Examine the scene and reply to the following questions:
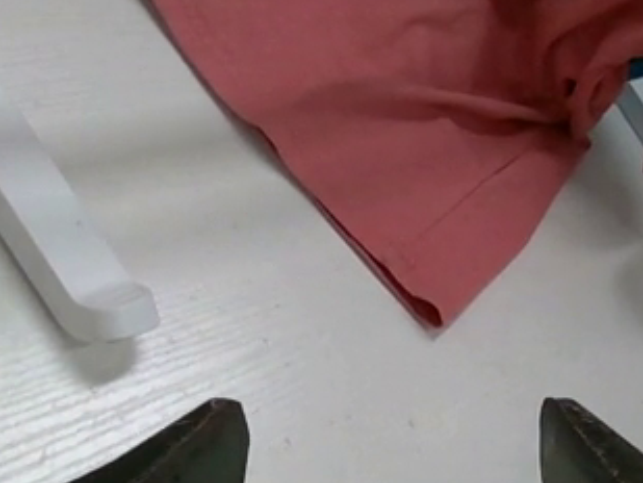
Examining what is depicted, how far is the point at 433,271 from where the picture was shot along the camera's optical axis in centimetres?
45.4

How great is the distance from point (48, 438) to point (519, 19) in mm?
419

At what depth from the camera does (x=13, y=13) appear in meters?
0.43

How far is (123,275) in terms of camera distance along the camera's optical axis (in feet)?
1.15

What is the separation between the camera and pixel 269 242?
16.53 inches

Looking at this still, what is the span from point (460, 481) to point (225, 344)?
0.13 meters

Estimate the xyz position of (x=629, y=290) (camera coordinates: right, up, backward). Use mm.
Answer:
(208, -32, -530)

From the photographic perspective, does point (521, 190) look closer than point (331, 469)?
No

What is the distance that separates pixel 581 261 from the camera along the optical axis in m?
0.52

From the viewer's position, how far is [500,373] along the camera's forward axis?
43.8cm

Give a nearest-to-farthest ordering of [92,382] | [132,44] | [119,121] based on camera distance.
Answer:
[92,382] < [119,121] < [132,44]

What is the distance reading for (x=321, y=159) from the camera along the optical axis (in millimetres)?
466

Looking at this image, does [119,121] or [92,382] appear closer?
[92,382]

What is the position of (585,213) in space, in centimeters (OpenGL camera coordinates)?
(18.5, 2.0, -55.7)

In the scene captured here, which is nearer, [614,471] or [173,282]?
[614,471]

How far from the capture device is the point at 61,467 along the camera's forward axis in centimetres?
31.4

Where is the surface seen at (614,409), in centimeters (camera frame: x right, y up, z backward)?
(17.4, -9.9, -46.0)

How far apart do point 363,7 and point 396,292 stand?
20.9cm

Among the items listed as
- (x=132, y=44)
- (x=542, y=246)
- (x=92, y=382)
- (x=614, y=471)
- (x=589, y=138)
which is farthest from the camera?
(x=589, y=138)

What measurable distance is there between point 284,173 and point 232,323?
103 millimetres

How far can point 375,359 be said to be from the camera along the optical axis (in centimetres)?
40.7

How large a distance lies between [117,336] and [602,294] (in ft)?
1.05

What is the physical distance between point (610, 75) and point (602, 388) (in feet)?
0.69
